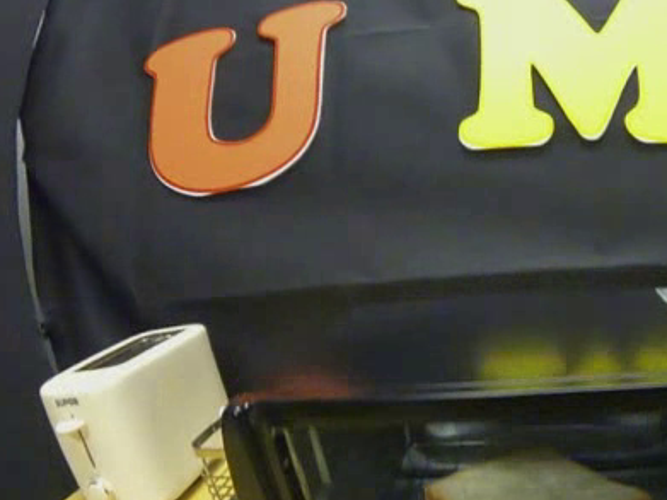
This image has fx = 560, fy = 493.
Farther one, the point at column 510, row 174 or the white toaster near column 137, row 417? the point at column 510, row 174
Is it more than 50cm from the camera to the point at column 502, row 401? nope
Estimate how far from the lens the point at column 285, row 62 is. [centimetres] 67.3cm
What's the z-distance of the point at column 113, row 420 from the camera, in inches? 17.7in
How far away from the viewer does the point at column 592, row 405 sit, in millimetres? 180mm
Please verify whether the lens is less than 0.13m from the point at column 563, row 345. nope
